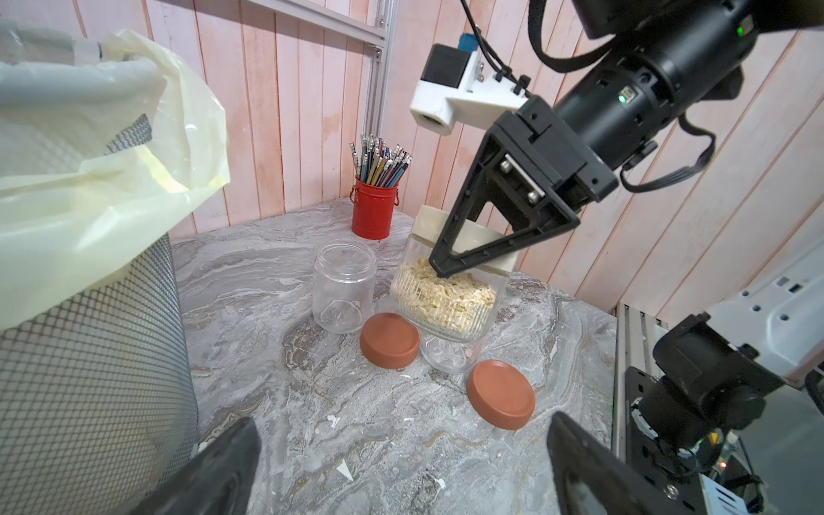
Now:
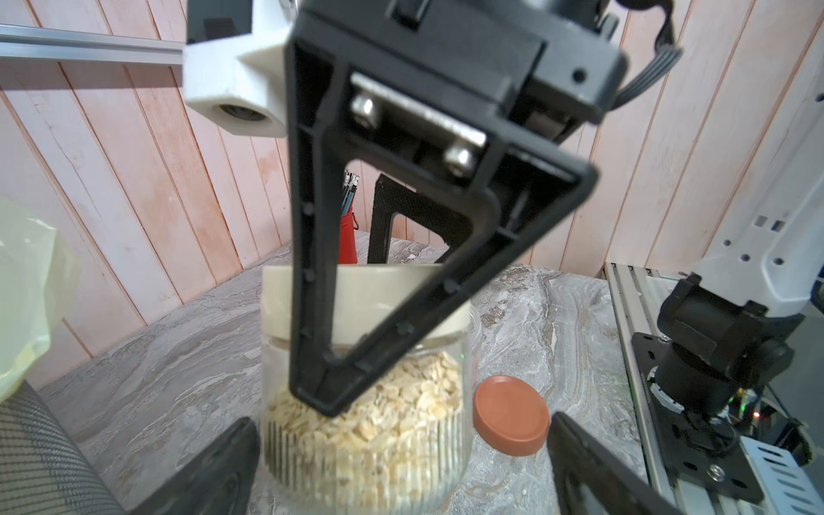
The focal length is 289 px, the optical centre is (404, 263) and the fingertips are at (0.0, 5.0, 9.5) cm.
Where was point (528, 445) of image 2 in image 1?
[511, 420]
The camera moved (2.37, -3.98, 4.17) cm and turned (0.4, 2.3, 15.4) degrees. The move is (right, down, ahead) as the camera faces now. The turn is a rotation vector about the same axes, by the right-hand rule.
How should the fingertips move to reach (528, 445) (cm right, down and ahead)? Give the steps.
In image 1: (511, 420)
Lens distortion: small
With the camera's turn undone = (511, 420) rotated by (-0.4, -2.3, -15.4) degrees = (536, 388)
Parallax in y = 388 − 445 = -57 px
Pixels from centre = 388 − 263 = 125 px
Depth = (focal length × move down − pixels from centre × move ahead) / parallax = (289 × (-3.98) − 125 × 4.17) / (-57) = (-1150.22 − 521.25) / (-57) = -1671.47 / (-57) = 29.3 cm
Right of the camera ≈ 12.6 cm
Down from the camera ≈ 17.3 cm
Offset = (right, down, depth) − fingertips = (12.6, 17.3, 29.3) − (0.0, 5.0, 9.5) = (12.6, 12.3, 19.8) cm
Between the fingers? no
